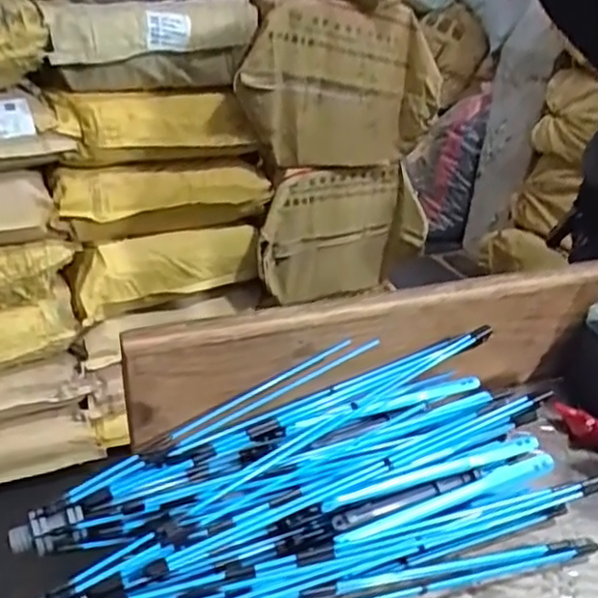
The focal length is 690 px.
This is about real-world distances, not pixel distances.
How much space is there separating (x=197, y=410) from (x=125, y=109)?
92.1 centimetres

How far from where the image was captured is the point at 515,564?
0.392 metres

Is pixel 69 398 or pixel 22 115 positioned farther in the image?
pixel 69 398

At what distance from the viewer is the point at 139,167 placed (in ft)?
4.291

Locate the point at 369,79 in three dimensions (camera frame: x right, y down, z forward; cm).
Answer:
(14.1, -43.8, 139.6)

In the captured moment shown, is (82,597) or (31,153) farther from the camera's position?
(31,153)

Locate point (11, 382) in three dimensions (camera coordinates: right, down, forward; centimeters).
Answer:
(-56.2, 16.2, 134.0)

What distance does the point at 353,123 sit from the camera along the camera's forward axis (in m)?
1.388

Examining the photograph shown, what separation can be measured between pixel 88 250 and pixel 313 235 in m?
0.465

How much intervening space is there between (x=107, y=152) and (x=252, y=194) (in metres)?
0.305

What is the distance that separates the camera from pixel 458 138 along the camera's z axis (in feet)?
8.226

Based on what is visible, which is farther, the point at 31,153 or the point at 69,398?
the point at 69,398

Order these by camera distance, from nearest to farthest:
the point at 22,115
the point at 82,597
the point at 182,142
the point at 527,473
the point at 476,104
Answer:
1. the point at 82,597
2. the point at 527,473
3. the point at 22,115
4. the point at 182,142
5. the point at 476,104

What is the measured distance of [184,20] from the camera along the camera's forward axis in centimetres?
118.5

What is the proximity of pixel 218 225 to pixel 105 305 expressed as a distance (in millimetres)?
282

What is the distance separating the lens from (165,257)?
4.487 feet

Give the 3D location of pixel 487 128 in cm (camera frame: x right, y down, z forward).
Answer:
(62.4, -56.5, 229.9)

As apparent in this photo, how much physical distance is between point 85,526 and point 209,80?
1090 millimetres

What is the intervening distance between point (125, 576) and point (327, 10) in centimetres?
120.8

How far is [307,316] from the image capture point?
0.439m

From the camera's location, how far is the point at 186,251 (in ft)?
4.615

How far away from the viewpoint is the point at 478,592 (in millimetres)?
376

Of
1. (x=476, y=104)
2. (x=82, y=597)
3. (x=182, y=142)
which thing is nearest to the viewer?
(x=82, y=597)
